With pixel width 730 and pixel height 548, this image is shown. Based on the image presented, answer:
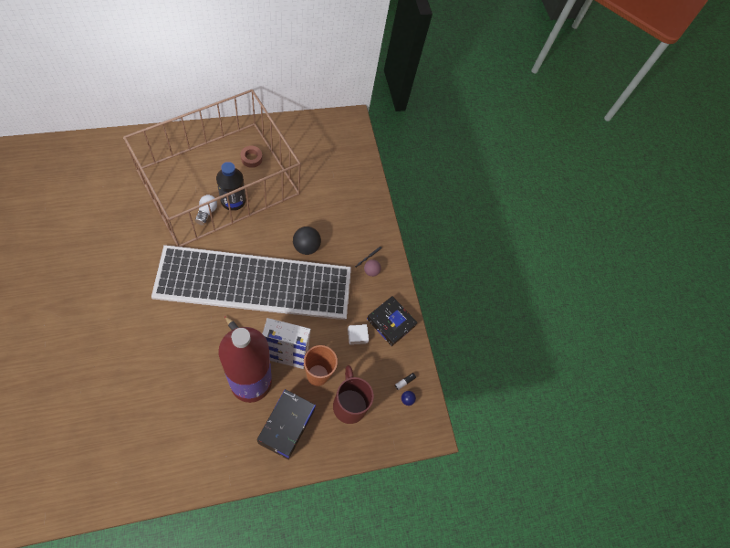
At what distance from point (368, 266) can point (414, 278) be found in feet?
2.453

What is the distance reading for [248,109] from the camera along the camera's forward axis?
150.8 cm

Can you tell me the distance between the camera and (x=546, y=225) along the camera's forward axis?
7.345 feet

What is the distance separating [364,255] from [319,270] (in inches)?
4.78

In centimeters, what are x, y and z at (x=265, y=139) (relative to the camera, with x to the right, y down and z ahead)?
(-25.8, -34.7, 149.3)

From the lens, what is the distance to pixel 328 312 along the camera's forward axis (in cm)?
131.1

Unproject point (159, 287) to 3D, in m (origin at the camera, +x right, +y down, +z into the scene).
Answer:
(-0.456, 0.029, 1.284)

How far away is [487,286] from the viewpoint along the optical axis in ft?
6.882

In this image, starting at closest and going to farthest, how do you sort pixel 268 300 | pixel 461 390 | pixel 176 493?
pixel 176 493 → pixel 268 300 → pixel 461 390

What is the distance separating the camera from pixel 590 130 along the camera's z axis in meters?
2.467

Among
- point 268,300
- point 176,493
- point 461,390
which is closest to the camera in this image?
point 176,493

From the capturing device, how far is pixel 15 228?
1316 mm

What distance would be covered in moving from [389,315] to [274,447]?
1.254 feet

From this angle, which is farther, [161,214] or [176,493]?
[161,214]

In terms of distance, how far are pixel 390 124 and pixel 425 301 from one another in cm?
77.4

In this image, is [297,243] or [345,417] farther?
[297,243]

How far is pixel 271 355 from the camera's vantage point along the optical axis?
4.020 ft

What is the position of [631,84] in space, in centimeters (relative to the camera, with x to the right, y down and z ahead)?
(106.3, -75.4, 230.7)

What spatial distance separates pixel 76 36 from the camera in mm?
1199

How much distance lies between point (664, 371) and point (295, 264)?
57.22 inches

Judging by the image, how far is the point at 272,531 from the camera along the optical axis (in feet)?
5.517

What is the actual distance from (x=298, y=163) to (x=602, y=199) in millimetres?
1489

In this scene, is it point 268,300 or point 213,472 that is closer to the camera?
point 213,472
